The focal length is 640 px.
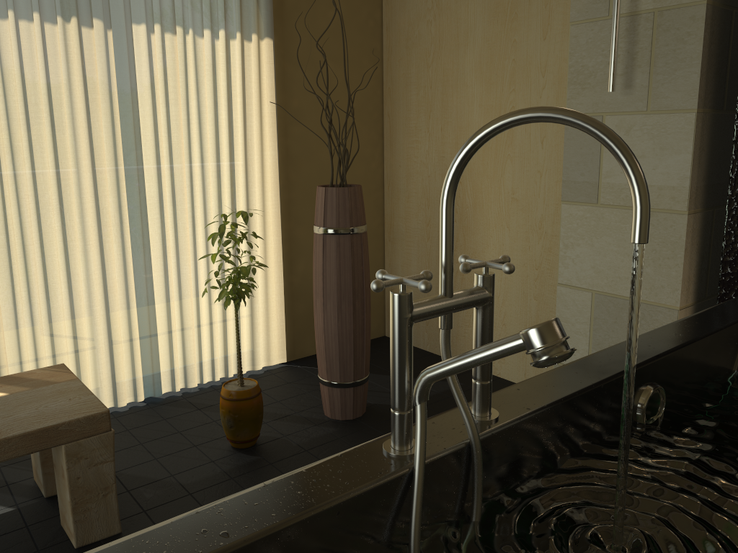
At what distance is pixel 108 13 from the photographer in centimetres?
253

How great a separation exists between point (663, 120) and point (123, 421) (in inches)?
92.9

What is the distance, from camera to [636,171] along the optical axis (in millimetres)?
747

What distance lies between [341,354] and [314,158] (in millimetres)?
1162

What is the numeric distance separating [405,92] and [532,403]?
2.61 m

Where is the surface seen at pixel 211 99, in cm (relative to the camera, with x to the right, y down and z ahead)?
(-71, -75, 287)

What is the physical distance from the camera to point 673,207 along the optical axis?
2.02 m

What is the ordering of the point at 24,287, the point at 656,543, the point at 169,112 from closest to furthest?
the point at 656,543, the point at 24,287, the point at 169,112

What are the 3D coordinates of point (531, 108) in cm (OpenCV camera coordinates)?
(20, -20, 79)

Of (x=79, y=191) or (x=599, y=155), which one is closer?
(x=599, y=155)

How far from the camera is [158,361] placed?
2.88 m

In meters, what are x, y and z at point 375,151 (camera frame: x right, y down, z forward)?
(0.03, -0.64, 3.54)

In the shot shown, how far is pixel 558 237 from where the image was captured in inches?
109

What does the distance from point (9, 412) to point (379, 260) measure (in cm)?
218

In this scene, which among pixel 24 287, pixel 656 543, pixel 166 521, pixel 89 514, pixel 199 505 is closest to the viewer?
pixel 166 521

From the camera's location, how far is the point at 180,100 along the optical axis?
9.08 feet

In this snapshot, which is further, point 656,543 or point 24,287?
point 24,287

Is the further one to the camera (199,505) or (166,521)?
(199,505)

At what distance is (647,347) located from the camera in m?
1.28

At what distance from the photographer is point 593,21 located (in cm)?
214

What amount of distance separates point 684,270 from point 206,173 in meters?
1.98

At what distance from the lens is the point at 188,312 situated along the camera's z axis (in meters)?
2.93

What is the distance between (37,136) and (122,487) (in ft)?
4.41
